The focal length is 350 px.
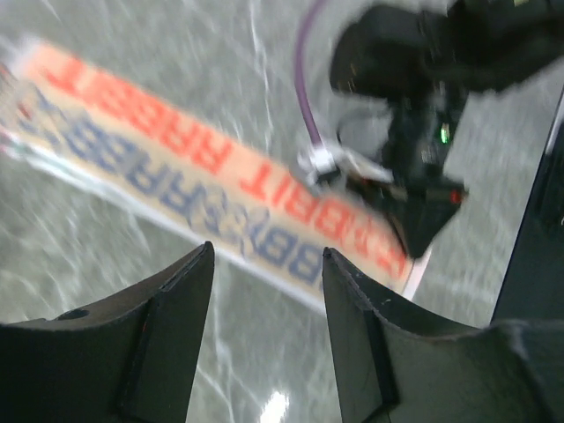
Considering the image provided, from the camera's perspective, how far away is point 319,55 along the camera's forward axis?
0.48 m

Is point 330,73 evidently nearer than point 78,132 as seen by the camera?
Yes

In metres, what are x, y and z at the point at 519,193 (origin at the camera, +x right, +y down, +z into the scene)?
(0.337, -0.029, 0.482)

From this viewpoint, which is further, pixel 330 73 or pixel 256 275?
pixel 256 275

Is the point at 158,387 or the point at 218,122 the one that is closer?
the point at 158,387

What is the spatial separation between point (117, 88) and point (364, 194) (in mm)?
309

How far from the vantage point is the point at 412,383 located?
0.182 ft

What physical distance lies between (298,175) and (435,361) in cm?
37.5

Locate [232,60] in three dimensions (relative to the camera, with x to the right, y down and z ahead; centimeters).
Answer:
(-6.3, -20.0, 44.7)

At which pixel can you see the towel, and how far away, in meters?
[221, 176], 0.394 meters

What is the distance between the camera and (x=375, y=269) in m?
0.40

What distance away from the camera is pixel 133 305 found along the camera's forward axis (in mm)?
82

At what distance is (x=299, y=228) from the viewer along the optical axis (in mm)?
397

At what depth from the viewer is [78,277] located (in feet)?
1.10

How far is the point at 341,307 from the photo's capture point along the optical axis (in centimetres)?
10.6

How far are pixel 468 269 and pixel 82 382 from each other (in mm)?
459

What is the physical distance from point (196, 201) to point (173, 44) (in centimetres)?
21.3

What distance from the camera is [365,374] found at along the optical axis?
0.248 feet
